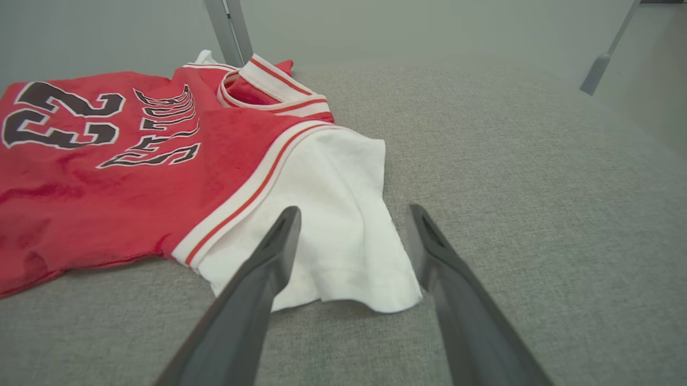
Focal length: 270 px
1. What depth would a depth sensor at the camera report for the point at [320, 347]?
4.8 inches.
2. Please verify whether the lens is less than 4 inches from the point at [75, 294].
No.
3. Tell me which of the point at [580, 47] and the point at [70, 162] is more distant from the lens.
The point at [580, 47].
